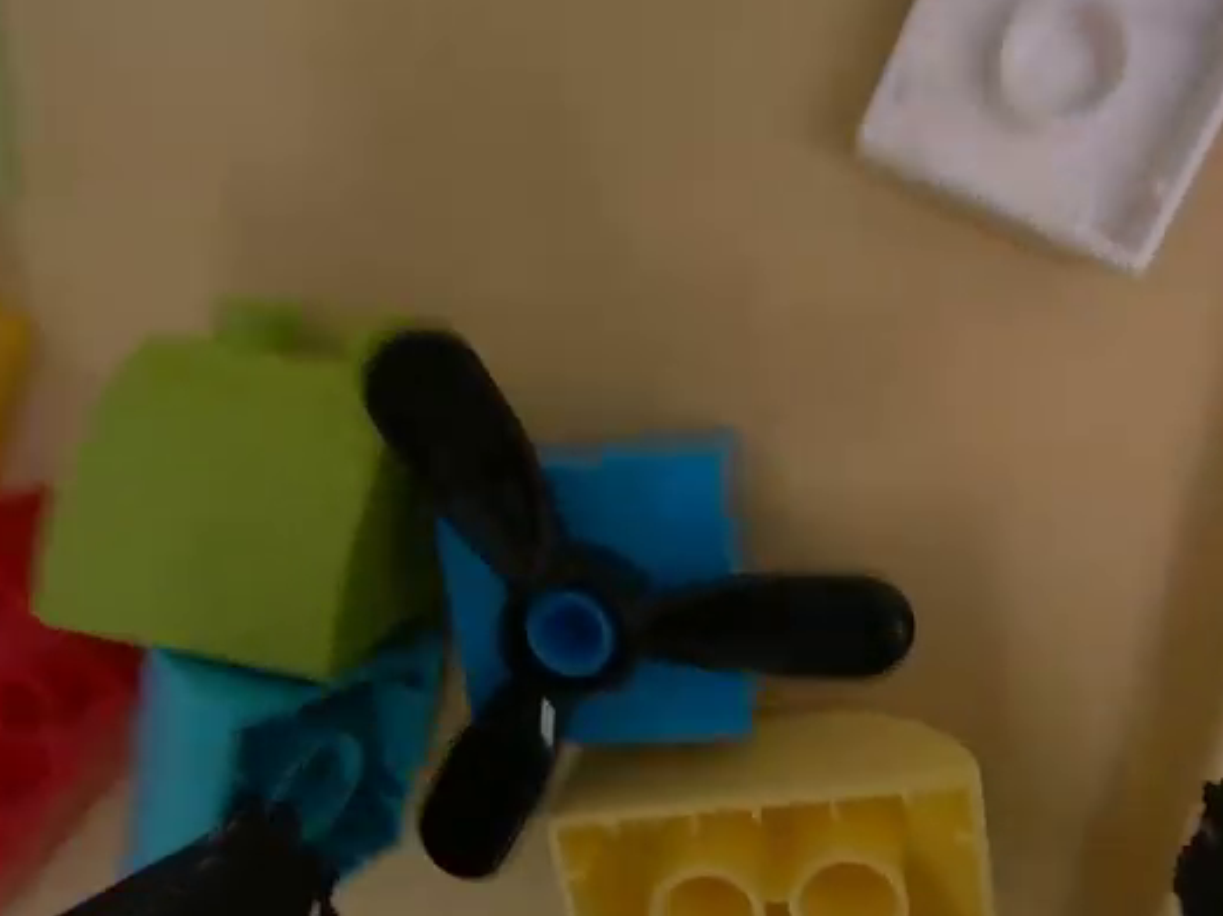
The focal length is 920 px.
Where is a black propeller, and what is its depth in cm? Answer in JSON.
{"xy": [579, 631], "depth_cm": 9.4}
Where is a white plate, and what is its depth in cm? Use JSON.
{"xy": [1067, 85], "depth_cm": 9.2}
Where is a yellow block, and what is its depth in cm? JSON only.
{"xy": [781, 884], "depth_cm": 10.2}
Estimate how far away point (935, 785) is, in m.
0.098
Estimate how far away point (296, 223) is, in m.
0.113
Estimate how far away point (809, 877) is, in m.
0.101
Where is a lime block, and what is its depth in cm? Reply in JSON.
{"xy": [235, 490], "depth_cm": 9.2}
